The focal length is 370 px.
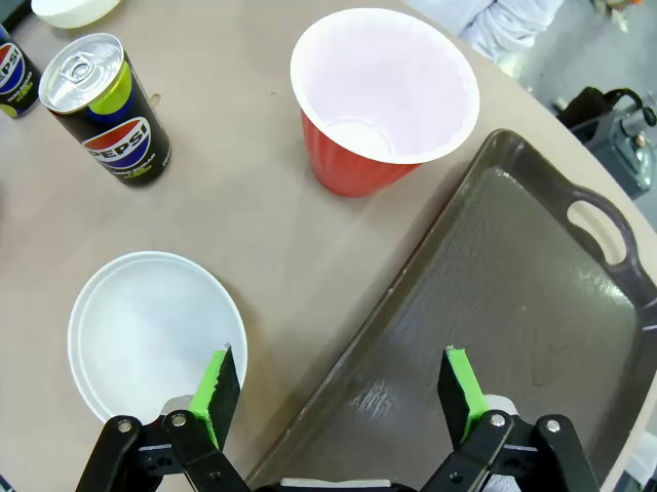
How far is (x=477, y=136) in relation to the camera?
29.2cm

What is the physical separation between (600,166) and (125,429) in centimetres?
42.3

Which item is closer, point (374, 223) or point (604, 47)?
point (374, 223)

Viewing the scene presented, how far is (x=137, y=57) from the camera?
0.863ft

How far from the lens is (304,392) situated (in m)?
0.241

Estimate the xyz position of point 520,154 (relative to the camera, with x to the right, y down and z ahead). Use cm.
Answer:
(15.7, -8.4, 27.8)

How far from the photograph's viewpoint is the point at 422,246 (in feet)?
0.800

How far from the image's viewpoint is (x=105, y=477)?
0.063m

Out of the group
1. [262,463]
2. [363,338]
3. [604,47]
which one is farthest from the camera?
[604,47]

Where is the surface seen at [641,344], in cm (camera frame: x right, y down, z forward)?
(31.6, 9.3, 28.2)

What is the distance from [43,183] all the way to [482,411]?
33.1 centimetres

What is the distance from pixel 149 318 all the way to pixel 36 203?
5.64 inches

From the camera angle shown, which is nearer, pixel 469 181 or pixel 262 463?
pixel 262 463

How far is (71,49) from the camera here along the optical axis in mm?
135

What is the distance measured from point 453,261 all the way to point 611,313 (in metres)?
0.183

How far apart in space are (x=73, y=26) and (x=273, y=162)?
264 millimetres

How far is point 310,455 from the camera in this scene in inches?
9.10

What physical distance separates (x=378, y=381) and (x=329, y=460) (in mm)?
67

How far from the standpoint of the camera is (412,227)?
270 mm

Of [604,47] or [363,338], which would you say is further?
[604,47]

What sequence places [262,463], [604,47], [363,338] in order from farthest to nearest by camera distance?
[604,47] > [363,338] > [262,463]

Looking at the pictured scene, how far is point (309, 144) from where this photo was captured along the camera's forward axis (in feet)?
0.672

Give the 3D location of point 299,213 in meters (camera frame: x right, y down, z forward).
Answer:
(-0.024, -0.029, 0.260)
